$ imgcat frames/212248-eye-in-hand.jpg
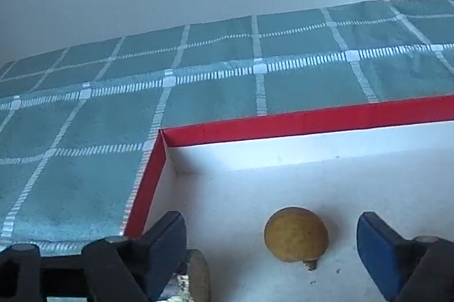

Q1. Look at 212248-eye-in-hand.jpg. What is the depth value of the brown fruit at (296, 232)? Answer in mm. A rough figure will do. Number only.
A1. 192

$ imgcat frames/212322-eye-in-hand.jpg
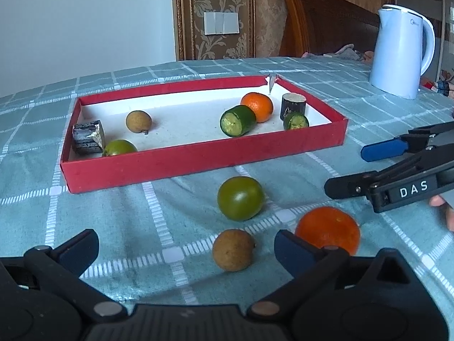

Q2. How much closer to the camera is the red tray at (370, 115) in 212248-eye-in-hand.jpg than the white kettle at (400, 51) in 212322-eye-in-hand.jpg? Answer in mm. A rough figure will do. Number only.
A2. 191

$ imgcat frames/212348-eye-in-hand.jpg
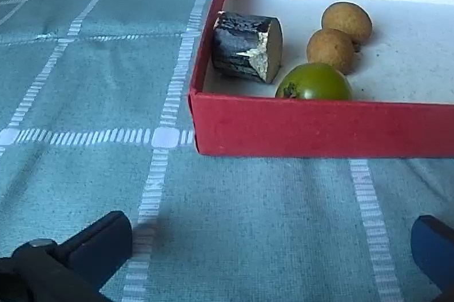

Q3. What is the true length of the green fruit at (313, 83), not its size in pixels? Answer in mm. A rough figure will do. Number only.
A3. 29

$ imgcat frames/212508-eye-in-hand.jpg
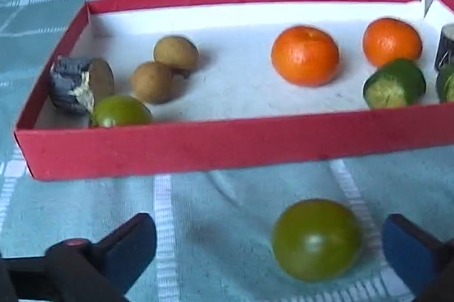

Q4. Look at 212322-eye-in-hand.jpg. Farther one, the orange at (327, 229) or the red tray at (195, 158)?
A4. red tray

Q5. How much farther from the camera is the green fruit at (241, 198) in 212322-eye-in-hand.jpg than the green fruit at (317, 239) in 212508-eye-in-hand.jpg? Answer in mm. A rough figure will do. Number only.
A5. 37

